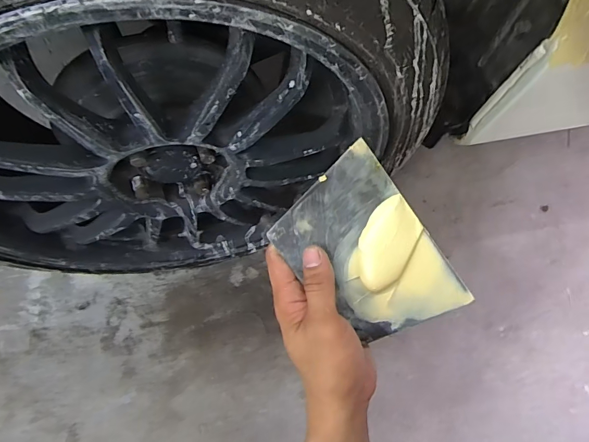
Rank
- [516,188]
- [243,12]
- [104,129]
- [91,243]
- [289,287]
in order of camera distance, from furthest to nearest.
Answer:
[516,188] → [91,243] → [104,129] → [289,287] → [243,12]

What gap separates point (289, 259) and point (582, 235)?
763mm

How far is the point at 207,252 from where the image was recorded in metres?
0.629

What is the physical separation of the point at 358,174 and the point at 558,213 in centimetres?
71.9

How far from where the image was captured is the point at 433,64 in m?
0.341

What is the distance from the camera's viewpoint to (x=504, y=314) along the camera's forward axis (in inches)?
28.45

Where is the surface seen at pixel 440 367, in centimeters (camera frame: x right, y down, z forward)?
(25.1, 25.5, 69.5)

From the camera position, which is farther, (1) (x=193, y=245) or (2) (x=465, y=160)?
(2) (x=465, y=160)

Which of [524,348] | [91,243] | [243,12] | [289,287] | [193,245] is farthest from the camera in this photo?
[524,348]

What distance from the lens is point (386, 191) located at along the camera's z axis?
0.292m

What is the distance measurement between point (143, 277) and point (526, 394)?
685 mm

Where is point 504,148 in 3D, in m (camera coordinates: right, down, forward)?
(0.430, -0.149, 0.830)

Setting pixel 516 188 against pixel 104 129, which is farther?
pixel 516 188

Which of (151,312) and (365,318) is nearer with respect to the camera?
(365,318)

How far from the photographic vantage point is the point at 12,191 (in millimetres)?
368

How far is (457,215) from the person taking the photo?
798 mm

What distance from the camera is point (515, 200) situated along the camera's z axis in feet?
2.719

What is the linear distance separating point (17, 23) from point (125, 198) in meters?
0.246

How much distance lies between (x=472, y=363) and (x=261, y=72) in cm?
59.3

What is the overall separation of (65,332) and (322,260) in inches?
21.49

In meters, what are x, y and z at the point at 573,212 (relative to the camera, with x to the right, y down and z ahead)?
(0.558, -0.016, 0.822)

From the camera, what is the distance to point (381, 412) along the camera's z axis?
671 millimetres

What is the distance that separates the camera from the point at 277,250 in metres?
0.299
